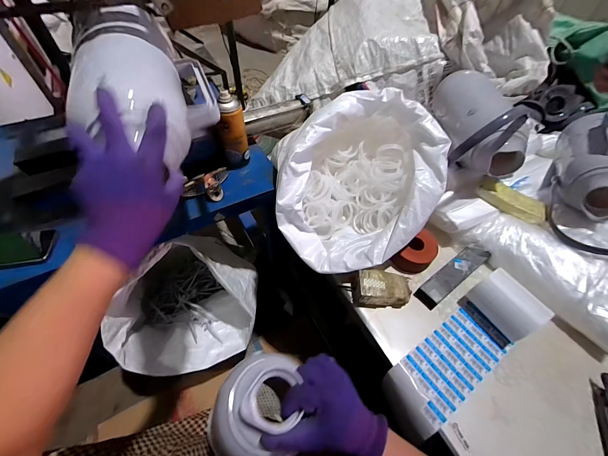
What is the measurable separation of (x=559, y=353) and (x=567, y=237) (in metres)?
0.232

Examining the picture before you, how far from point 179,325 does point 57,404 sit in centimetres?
62.9

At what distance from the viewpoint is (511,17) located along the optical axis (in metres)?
1.054

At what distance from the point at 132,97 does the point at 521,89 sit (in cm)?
111.6

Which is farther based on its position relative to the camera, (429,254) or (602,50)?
(602,50)

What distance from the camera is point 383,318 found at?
0.559 m

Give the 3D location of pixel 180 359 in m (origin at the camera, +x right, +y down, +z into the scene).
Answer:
(-0.336, 0.359, 0.765)

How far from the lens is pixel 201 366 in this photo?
78.4 centimetres

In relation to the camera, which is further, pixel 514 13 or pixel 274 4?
pixel 274 4

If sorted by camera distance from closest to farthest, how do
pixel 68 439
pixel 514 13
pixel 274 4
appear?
pixel 68 439, pixel 514 13, pixel 274 4

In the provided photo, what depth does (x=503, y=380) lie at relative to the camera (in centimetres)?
49.9

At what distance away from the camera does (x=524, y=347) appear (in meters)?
0.527

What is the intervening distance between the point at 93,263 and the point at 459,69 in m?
0.958

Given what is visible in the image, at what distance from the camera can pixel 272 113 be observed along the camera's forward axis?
2.484 feet

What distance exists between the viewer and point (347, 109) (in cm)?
57.3

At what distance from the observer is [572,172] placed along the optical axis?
0.614 m

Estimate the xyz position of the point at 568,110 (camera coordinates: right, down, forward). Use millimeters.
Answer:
(1150, -513, 1210)

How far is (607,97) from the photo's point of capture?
3.851ft

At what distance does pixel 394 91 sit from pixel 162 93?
43.6cm

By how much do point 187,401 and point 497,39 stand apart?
171.0 cm

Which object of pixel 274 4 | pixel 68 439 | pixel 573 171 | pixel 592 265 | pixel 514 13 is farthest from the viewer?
pixel 274 4

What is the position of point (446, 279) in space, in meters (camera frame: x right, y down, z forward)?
(0.306, 0.112, 0.597)

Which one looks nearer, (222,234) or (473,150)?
(473,150)
